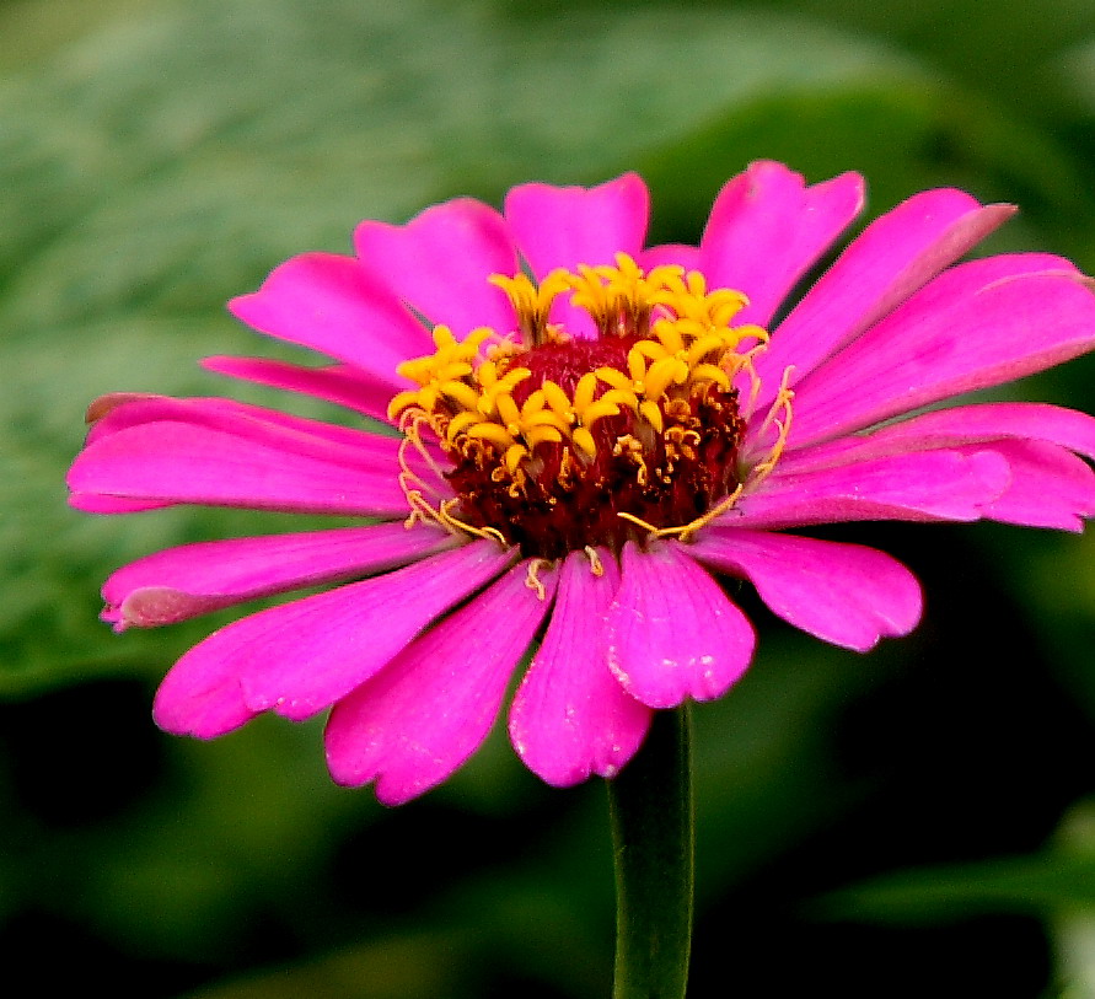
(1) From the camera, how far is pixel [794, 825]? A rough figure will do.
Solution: 19 cm
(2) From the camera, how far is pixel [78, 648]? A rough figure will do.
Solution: 16 cm
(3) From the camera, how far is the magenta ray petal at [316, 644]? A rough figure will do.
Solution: 13 cm
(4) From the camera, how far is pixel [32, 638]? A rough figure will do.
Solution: 16 cm
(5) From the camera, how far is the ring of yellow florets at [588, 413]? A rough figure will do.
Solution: 14 cm
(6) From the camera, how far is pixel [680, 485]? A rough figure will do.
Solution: 14 cm
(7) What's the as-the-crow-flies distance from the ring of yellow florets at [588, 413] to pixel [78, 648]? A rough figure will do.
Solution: 4 cm
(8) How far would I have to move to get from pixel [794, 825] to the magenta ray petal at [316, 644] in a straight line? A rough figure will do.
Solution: 7 cm
